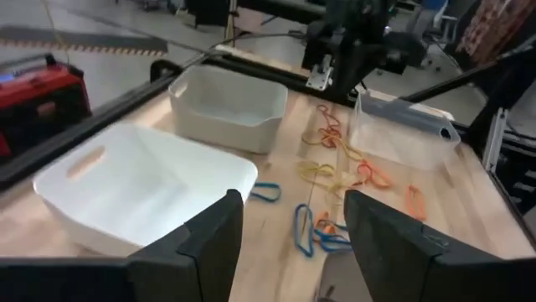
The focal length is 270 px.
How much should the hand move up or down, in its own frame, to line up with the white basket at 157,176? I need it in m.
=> The up/down offset of the white basket at 157,176 from the tool axis, in gripper coordinates, is 0.104 metres down.
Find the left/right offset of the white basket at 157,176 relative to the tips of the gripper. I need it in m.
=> Taken left-right from the claw, the white basket at 157,176 is located 0.170 metres to the left.
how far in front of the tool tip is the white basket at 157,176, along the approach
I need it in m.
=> Projected onto the approach axis, the distance from the fingertips to the white basket at 157,176 comes to 0.249 metres.
